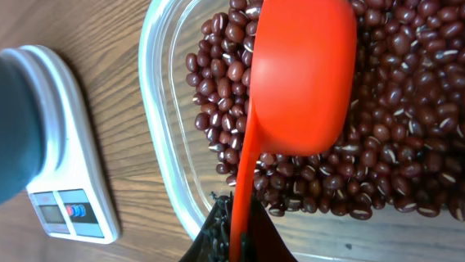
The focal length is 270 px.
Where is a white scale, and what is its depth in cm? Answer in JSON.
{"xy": [69, 197], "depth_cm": 27.7}
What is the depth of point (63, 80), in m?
0.252
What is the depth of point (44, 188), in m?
0.305
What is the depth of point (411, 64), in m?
0.098
